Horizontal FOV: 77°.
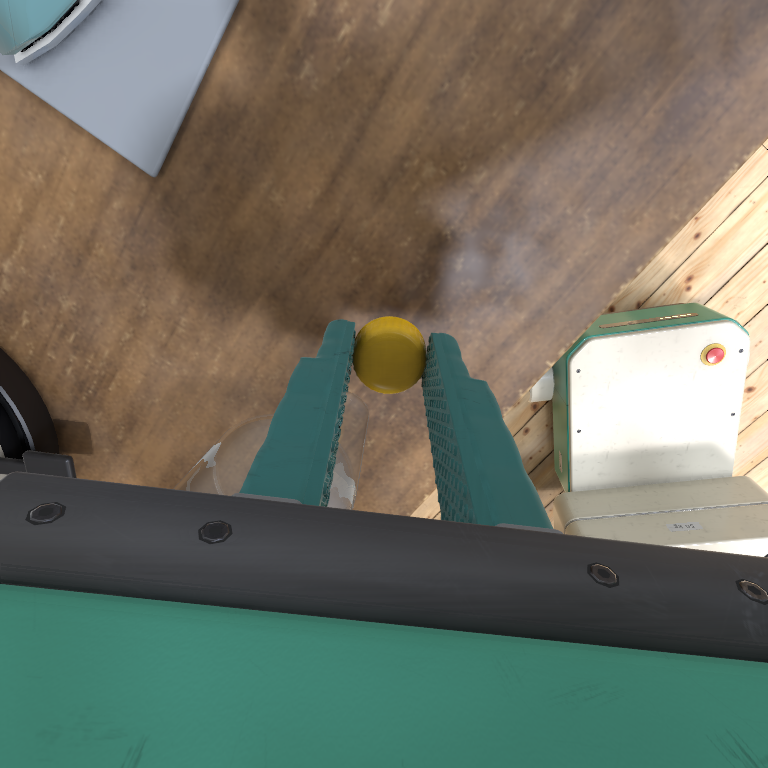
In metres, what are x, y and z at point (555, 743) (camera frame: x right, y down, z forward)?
(0.018, 0.037, 0.050)

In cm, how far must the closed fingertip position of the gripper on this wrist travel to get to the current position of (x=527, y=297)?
11.1

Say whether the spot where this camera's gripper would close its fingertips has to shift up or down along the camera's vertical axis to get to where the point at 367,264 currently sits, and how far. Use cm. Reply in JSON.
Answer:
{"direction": "up", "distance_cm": 5.4}

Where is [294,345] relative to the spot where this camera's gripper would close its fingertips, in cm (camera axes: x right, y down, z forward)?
(-5.7, -1.0, 8.8)

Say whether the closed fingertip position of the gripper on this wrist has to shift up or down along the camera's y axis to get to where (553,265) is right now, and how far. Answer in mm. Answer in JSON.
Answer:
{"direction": "up", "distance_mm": 52}

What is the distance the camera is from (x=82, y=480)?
76 mm

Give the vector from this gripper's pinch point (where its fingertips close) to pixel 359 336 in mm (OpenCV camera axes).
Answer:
(-13, -6, -7)

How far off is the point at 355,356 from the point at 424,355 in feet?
0.093

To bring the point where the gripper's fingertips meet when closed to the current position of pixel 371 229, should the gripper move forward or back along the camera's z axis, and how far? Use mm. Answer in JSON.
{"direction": "forward", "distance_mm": 58}

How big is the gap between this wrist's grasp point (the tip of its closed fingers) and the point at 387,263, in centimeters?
8.5

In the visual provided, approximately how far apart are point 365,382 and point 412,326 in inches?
1.21

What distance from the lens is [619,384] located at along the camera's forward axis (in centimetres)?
101.2

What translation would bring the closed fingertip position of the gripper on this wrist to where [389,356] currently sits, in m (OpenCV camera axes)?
(0.000, 0.002, -0.011)

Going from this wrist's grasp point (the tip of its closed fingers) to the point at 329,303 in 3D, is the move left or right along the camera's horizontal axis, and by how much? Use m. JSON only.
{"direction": "left", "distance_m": 0.034}

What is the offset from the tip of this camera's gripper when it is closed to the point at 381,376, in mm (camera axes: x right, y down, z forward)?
(-3, 10, -7)

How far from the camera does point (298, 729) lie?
0.156ft

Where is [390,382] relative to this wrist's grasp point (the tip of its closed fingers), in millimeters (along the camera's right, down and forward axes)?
(0, 13, -6)

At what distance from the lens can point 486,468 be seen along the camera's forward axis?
0.114 meters

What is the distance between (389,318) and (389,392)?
3.1 cm

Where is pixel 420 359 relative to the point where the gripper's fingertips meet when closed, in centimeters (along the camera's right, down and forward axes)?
(1.3, 0.3, -1.1)
